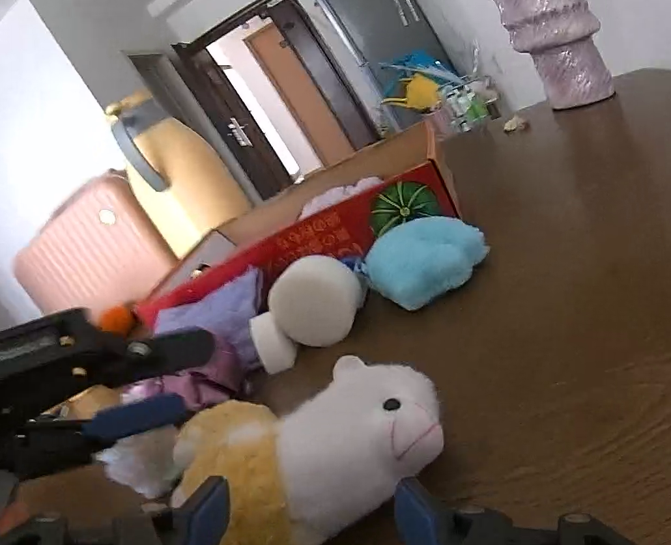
- Between the point at (x=593, y=280) and the point at (x=511, y=259), what's the distance? I need it in mm. Roughly is fine. Answer in a sentence.
- Measured in 3D, the distance from the point at (x=593, y=280) to the point at (x=511, y=259) is 74 mm.
- how far is the point at (x=667, y=292) from the point at (x=523, y=156) in real life
I need it in mm. Roughly is fine. Answer in a sentence.
- The straight-line distance between the point at (x=523, y=156) and the point at (x=667, y=292) is 326 mm.
- What depth does the camera see the point at (x=593, y=280) at? I need it in mm. Roughly is fine. Answer in a sentence.
- The camera sees the point at (x=593, y=280) at a depth of 252 mm.
- I want to know how far the point at (x=50, y=60) is from the camera. I need it in mm. Roughly is fine. Answer in a sentence.
- Looking through the camera, the point at (x=50, y=60) is about 2548 mm away.
